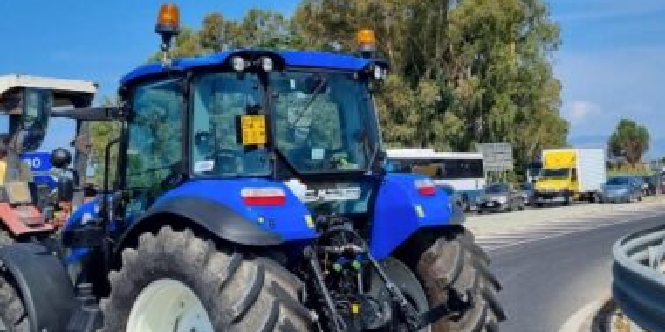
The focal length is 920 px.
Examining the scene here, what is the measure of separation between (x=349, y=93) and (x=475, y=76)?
40496mm

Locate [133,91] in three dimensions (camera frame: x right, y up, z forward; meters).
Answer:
(-1.35, 0.50, 6.24)

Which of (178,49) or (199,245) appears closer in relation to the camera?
(199,245)

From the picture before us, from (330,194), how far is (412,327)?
0.97m

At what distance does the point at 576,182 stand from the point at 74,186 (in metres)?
47.3

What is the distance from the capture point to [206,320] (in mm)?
5259

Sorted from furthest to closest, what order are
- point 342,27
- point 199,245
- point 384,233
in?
1. point 342,27
2. point 384,233
3. point 199,245

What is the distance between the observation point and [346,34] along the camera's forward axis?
140ft

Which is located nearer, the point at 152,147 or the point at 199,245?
the point at 199,245

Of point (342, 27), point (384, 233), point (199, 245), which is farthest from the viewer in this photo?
point (342, 27)

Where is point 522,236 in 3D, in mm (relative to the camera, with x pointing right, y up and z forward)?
(5474, -2027, 26497)

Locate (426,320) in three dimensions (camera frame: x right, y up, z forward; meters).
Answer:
(0.59, -0.96, 5.75)

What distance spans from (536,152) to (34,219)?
176 ft

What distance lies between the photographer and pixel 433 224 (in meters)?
5.85

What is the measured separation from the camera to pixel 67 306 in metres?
6.23

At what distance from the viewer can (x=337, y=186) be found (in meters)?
5.95

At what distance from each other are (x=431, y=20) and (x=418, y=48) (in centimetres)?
151

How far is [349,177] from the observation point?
6063 mm

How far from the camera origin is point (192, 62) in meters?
5.69

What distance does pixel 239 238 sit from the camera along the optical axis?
16.0 feet

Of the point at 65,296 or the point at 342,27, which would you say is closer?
the point at 65,296

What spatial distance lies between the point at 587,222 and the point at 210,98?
2870cm

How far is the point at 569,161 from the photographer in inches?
2026
